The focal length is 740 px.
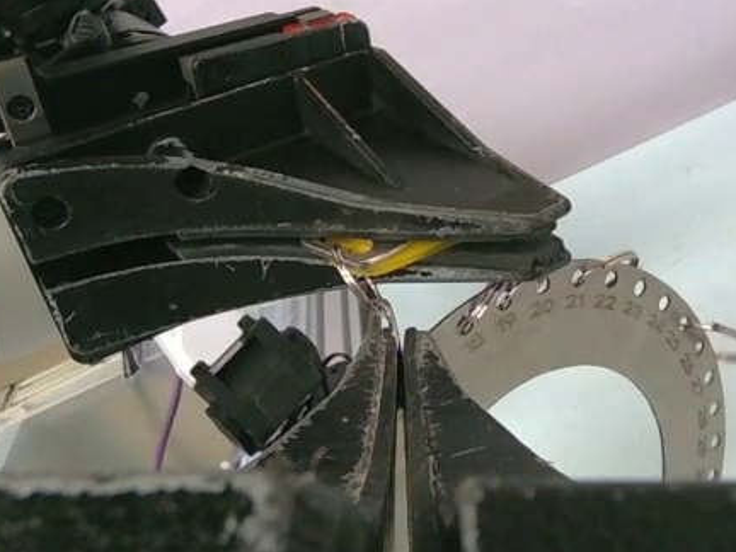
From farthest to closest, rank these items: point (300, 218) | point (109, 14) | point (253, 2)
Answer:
point (253, 2), point (109, 14), point (300, 218)

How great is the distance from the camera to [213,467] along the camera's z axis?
696mm

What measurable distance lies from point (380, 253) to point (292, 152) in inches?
1.66

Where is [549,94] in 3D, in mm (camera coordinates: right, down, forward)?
(196, -195, 775)

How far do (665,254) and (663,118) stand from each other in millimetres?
258

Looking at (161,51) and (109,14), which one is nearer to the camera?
(161,51)

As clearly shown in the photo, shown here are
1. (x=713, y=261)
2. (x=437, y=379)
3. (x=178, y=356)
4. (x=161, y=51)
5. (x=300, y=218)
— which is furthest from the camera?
(x=713, y=261)

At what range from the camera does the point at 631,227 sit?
652mm

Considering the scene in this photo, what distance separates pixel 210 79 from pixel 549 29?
2.062 feet

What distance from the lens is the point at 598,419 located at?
0.524 m

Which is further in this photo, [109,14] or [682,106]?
[682,106]

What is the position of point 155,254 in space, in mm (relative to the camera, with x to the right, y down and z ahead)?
(-50, -5, 177)

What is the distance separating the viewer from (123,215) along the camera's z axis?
0.168 m

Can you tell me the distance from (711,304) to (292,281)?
1.529 feet

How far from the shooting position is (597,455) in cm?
50.4

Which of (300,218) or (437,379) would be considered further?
(300,218)

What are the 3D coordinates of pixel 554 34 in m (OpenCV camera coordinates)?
(0.192, -0.248, 0.736)

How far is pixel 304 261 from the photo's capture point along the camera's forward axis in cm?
17.2

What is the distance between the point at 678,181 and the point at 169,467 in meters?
0.558

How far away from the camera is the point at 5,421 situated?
0.959 m

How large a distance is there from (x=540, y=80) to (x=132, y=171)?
67.3cm

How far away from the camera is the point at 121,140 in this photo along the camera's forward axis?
0.568ft

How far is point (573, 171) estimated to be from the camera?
83.2cm
